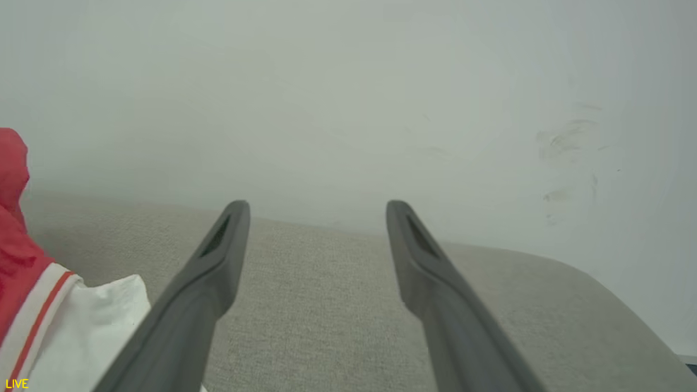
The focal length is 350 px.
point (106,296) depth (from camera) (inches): 8.8
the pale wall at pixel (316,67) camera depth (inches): 20.5
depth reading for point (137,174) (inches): 23.6
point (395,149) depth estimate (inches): 22.5
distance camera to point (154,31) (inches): 19.7
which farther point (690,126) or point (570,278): point (690,126)
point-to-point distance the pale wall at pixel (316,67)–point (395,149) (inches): 7.1
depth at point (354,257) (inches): 15.0
